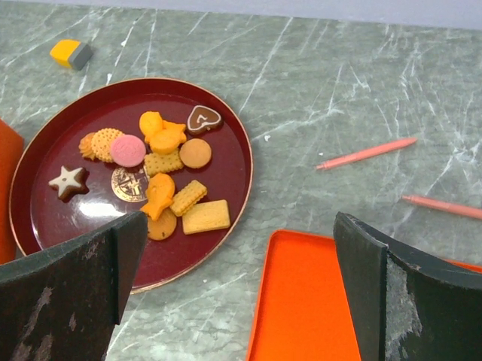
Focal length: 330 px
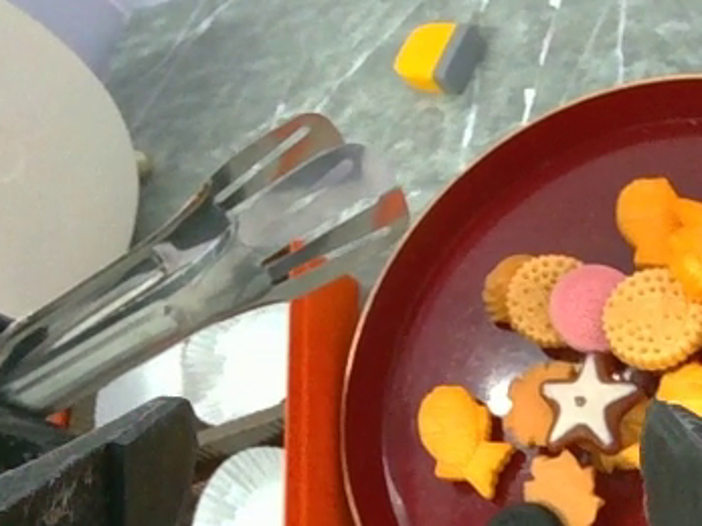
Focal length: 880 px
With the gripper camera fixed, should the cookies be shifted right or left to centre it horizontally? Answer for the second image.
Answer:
Left.
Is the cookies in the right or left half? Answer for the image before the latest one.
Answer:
Left.
